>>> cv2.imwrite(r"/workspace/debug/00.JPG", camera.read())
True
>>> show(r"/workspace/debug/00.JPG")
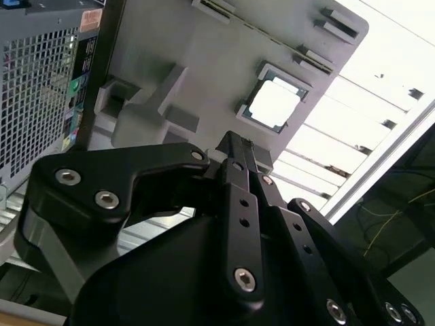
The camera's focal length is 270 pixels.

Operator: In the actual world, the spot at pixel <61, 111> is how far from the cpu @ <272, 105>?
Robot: 205 mm.
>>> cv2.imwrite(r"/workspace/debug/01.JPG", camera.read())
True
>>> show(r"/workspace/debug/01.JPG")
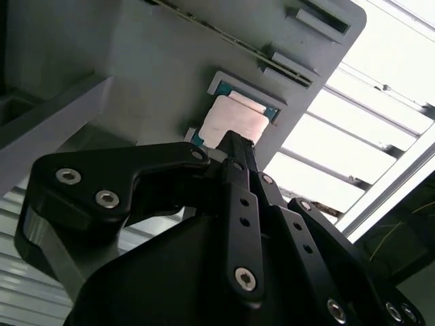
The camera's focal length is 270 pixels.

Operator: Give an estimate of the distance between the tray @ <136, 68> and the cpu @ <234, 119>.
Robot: 80 mm.
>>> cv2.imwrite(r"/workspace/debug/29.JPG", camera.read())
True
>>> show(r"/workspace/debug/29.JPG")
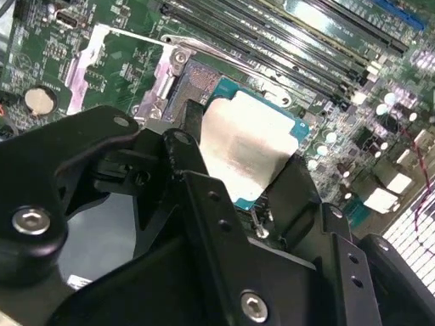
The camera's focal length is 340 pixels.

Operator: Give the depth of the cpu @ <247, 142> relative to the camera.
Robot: 144 mm.
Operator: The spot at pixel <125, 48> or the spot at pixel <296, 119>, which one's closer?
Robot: The spot at pixel <296, 119>.
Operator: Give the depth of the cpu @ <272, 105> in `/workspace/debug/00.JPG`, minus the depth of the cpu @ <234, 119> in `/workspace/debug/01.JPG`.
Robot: 84 mm.
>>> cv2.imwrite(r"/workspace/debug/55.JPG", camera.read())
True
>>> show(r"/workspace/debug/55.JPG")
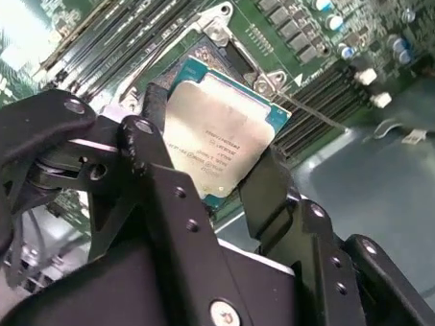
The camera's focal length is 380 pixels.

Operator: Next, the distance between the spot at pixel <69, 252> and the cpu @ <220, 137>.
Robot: 241 mm.
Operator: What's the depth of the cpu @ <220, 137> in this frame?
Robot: 144 mm.
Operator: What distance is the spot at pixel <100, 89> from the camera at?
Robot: 241 mm.
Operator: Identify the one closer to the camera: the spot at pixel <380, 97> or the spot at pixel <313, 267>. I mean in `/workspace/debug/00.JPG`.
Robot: The spot at pixel <313, 267>.
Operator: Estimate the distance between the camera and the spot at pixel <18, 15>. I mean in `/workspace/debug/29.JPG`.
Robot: 217 mm.
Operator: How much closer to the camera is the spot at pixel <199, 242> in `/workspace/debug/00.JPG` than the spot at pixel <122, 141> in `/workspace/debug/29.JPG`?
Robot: 21 mm.
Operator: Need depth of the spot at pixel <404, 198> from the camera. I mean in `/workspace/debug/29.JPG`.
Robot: 261 mm.
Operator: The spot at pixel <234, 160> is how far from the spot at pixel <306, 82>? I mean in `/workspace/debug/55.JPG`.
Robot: 129 mm.
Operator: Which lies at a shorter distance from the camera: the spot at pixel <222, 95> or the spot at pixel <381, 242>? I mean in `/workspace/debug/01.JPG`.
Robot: The spot at pixel <222, 95>.
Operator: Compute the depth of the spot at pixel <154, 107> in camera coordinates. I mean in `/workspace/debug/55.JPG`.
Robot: 130 mm.
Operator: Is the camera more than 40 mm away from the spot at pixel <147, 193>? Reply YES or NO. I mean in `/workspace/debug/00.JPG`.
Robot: YES.
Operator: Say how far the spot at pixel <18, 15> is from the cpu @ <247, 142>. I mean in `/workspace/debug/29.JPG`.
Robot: 182 mm.
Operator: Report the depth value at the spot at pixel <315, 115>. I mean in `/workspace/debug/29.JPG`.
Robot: 257 mm.
